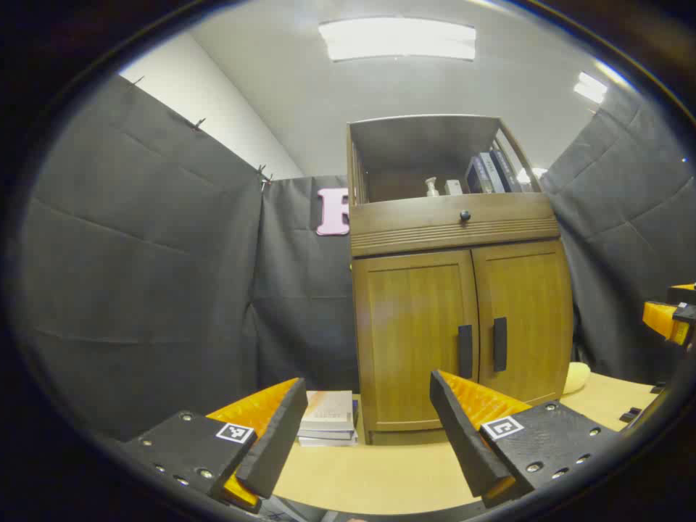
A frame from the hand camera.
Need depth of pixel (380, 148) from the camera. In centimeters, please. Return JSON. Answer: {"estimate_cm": 92.1}
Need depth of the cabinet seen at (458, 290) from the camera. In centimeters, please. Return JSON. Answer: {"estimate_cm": 51.9}
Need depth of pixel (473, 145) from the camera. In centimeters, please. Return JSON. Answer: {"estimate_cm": 80.1}
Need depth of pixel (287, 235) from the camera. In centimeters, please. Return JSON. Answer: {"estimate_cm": 133.6}
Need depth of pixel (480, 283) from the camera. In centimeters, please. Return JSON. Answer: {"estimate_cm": 50.7}
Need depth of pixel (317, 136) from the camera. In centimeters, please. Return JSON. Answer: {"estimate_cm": 256.1}
